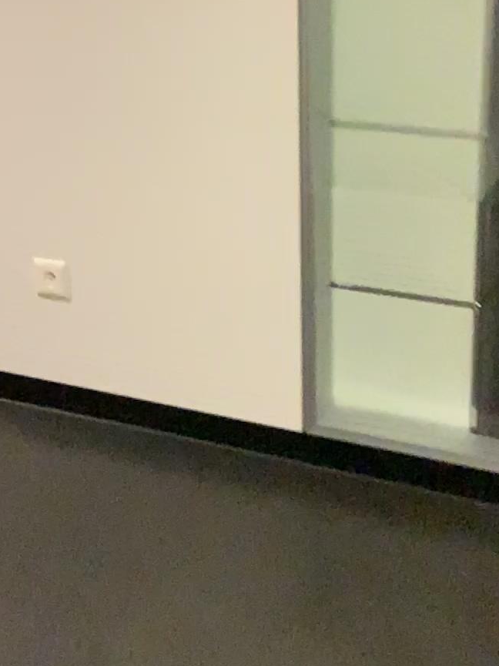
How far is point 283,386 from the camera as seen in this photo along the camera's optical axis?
2575mm

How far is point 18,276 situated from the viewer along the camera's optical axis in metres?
2.77

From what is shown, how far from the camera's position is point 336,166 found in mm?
2440

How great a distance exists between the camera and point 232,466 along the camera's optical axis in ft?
8.64

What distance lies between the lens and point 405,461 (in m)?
2.54

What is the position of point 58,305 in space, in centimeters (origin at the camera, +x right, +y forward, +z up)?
(-43, 275, 6)

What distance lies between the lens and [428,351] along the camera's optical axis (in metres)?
2.54

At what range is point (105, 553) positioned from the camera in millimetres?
2367

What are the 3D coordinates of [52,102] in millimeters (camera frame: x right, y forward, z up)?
(-414, 2545, 483)

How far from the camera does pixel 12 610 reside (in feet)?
7.27

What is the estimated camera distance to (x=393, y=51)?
2310 millimetres

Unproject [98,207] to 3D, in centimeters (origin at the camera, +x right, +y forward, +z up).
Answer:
(-32, 260, 27)
